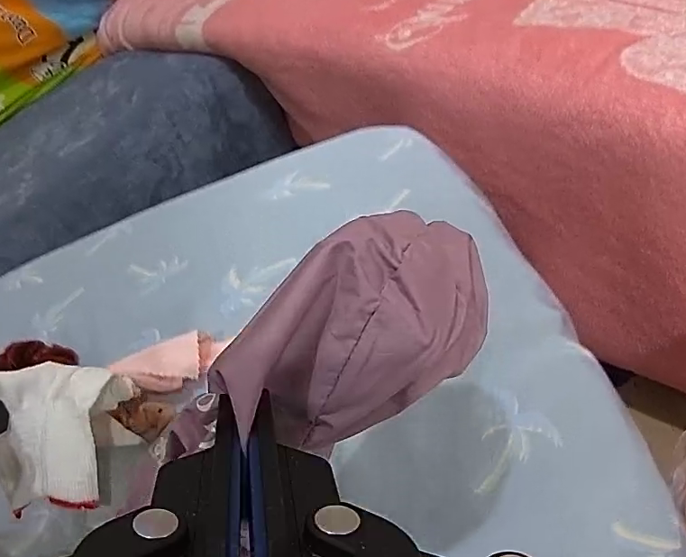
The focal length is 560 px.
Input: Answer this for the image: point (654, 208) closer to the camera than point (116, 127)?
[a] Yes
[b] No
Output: a
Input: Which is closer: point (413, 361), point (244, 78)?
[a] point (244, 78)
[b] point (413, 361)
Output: b
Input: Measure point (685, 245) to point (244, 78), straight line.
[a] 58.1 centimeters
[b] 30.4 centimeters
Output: a
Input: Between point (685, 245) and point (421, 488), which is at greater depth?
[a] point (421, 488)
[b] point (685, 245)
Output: b
